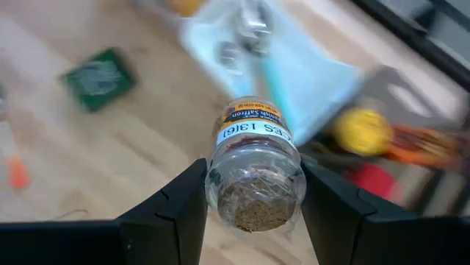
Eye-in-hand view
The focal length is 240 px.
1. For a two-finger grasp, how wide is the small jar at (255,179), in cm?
That'd be about 3.3 cm.
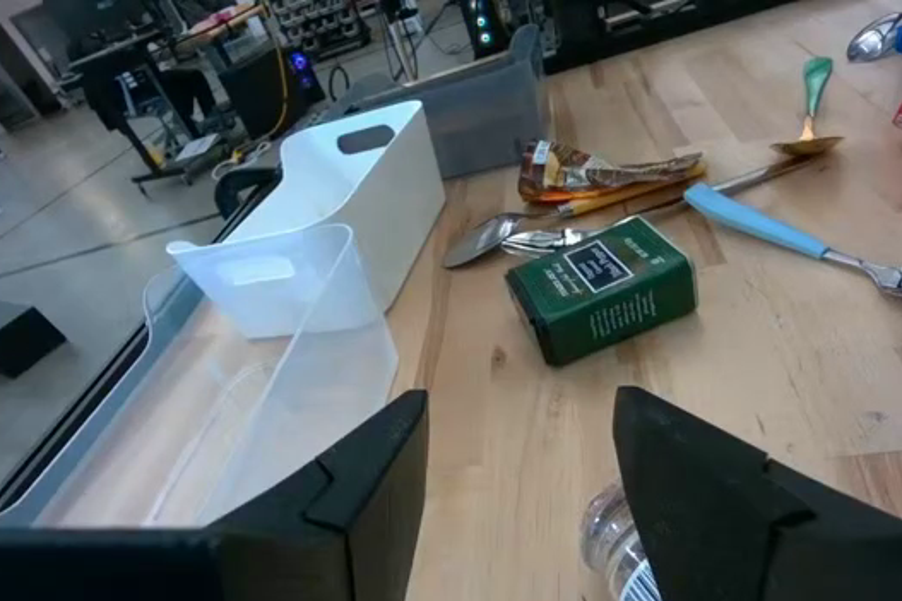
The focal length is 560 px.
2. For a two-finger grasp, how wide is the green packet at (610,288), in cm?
That'd be about 8.2 cm.
